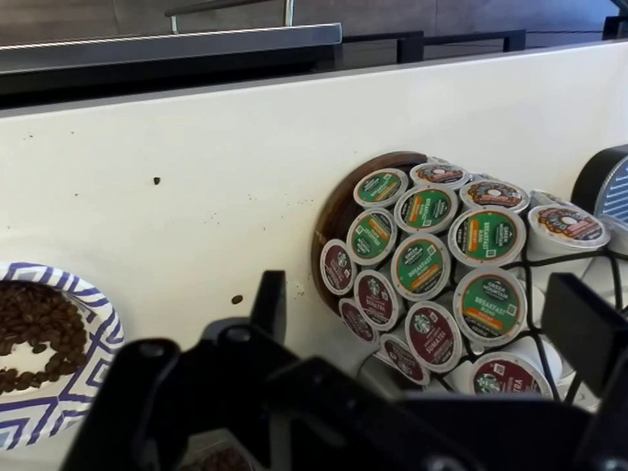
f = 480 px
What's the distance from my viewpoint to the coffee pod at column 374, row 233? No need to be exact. Roughly 40 centimetres.
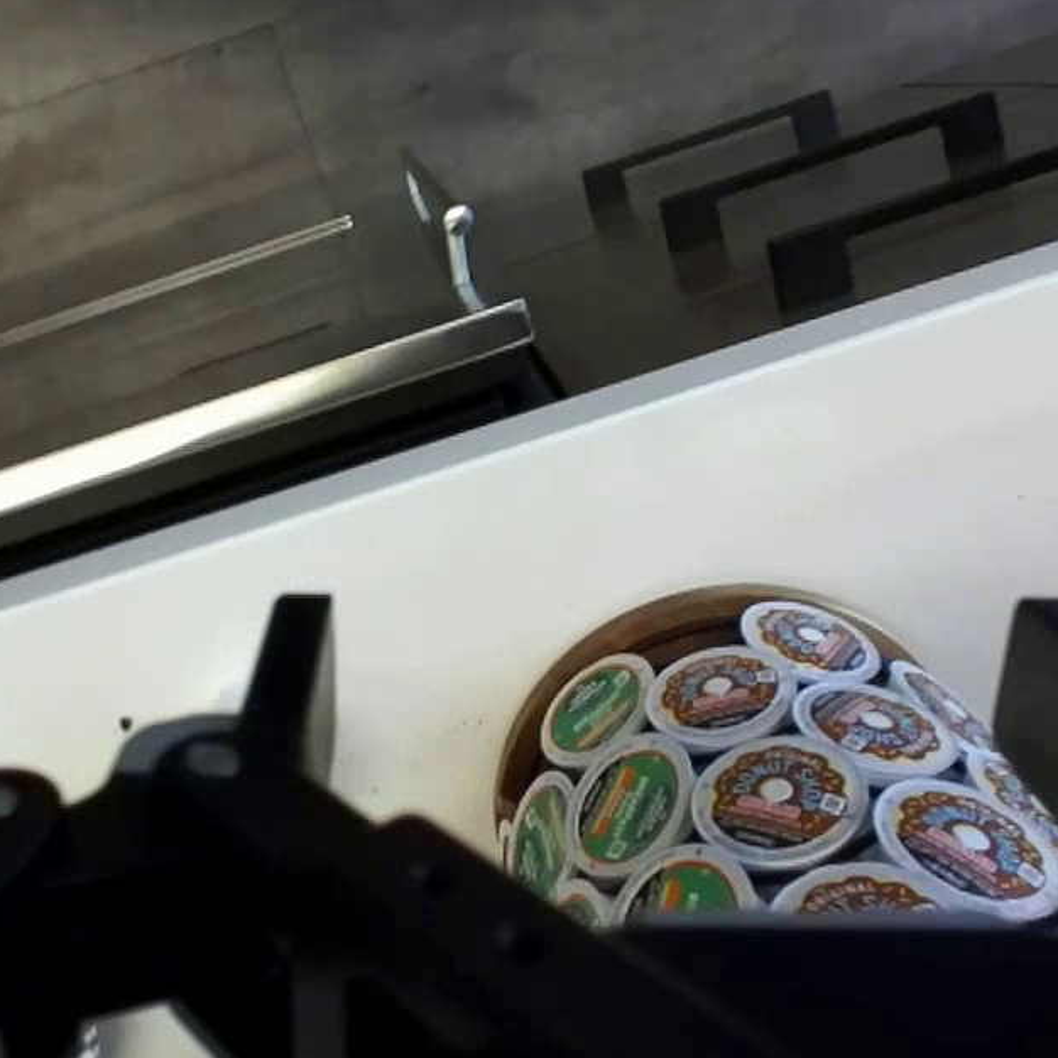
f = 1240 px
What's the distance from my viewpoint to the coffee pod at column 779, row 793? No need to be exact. Roughly 36 centimetres.
